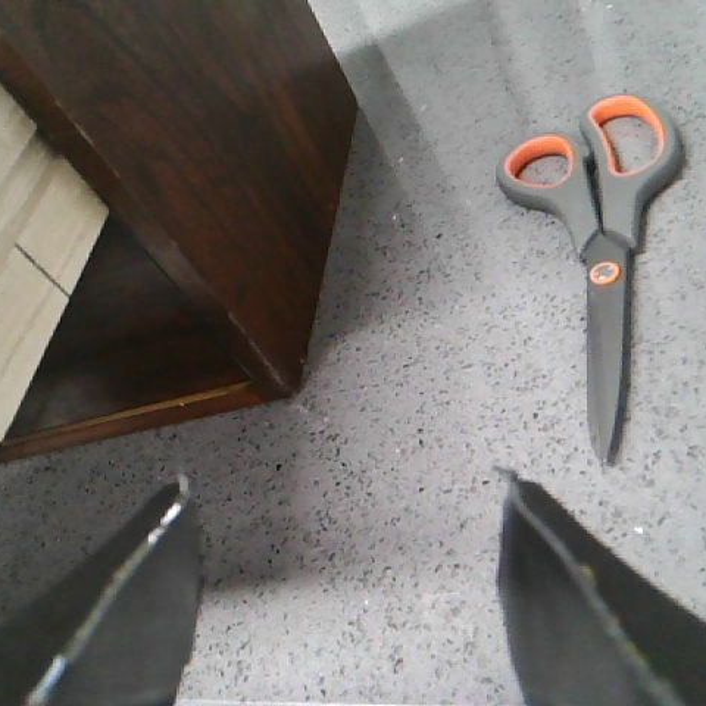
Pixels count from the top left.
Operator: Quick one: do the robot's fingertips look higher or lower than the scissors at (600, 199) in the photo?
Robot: Lower
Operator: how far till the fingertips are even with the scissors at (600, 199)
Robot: 16.6 centimetres
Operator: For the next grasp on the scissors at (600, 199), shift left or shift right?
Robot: Right
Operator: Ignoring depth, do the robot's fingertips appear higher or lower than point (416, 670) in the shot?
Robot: Higher
